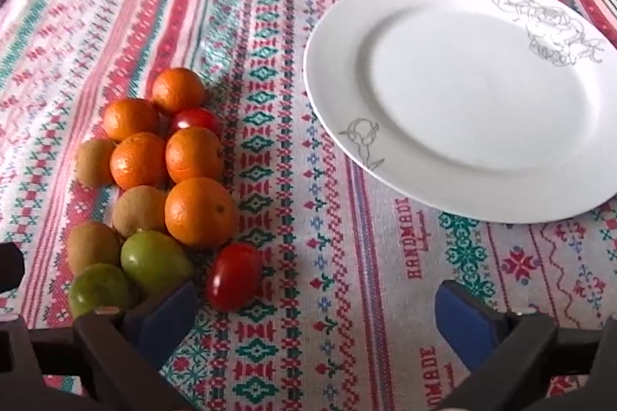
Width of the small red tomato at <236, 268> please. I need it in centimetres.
2.1 cm
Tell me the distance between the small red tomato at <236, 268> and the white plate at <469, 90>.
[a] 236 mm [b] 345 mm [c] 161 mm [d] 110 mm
[c]
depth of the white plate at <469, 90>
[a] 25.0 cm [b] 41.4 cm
[a]
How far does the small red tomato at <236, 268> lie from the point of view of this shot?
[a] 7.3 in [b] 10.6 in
[a]
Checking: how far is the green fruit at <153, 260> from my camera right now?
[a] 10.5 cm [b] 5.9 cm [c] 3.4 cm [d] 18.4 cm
[d]
